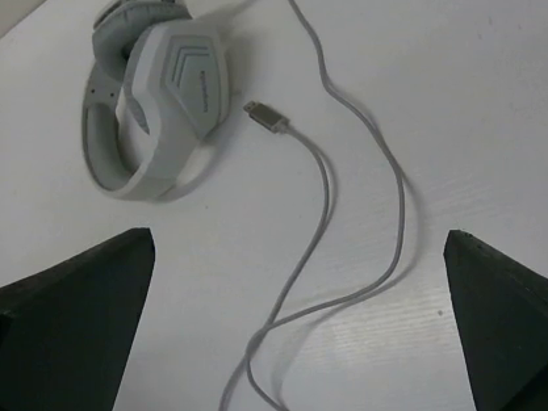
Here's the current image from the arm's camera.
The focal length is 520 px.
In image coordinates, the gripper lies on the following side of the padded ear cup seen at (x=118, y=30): right.
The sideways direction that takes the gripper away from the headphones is right.
